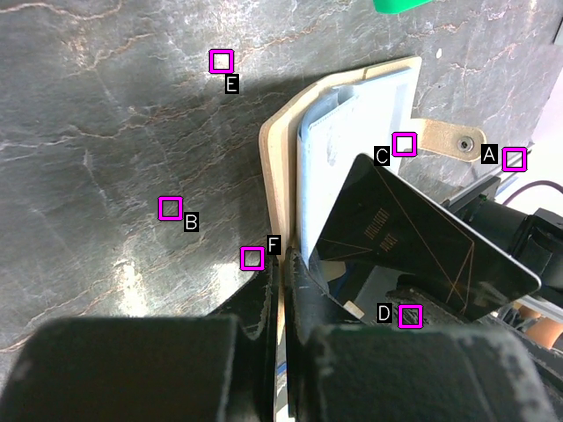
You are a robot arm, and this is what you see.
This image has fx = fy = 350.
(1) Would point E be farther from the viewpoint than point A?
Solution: No
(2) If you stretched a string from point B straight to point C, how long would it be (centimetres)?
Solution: Roughly 17 cm
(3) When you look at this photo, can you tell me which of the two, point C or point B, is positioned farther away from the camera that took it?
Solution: Point C
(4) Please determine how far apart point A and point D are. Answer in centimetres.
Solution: Roughly 57 cm
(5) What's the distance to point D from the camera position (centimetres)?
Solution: Roughly 11 cm
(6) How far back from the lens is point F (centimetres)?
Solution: Roughly 18 cm
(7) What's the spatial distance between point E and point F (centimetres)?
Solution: Roughly 10 cm
